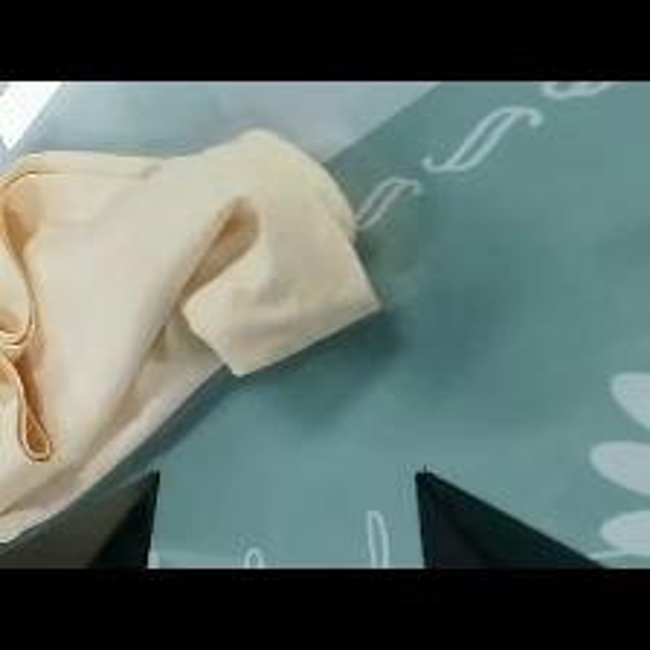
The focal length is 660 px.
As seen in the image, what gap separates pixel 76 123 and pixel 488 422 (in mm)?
201

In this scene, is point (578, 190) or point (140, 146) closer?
point (578, 190)

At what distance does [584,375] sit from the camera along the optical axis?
0.181 m

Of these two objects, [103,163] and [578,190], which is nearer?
[578,190]

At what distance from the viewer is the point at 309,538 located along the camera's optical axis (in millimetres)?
262

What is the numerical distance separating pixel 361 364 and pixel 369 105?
0.081 m

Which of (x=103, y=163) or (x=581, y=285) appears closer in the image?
(x=581, y=285)

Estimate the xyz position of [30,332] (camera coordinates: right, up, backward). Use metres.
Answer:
(-0.100, 0.011, -0.263)

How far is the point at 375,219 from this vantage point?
0.206 metres

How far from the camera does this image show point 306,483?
0.254 meters

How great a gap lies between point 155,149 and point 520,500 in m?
0.180

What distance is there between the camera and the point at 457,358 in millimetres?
202

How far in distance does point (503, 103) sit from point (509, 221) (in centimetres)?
3.1

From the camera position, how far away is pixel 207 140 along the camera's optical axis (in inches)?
9.33

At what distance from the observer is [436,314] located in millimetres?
202

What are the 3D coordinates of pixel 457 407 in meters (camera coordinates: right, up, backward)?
(0.054, -0.014, -0.207)

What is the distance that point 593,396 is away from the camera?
181 millimetres

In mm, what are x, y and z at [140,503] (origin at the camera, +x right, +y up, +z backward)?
(-37, -37, -173)

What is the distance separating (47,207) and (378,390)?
146 mm

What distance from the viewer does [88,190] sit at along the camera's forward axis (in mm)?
249

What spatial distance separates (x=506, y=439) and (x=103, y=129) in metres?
0.193
